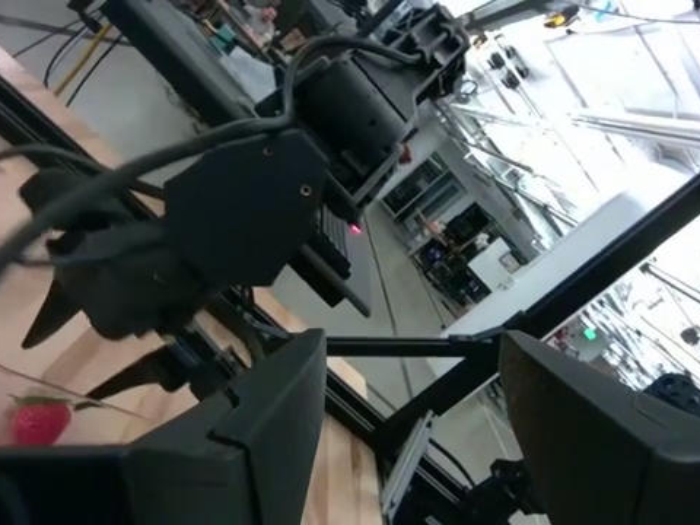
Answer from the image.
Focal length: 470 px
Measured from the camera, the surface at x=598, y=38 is 12.5 feet away.
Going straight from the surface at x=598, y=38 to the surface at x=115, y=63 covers 12.2 feet.
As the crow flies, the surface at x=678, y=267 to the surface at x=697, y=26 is 6.1 feet.
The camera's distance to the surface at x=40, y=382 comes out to 1.2 feet.
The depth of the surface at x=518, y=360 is 0.3 feet.
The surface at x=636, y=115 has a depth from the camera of 12.6 feet.
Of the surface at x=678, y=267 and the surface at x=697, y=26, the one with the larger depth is the surface at x=678, y=267.
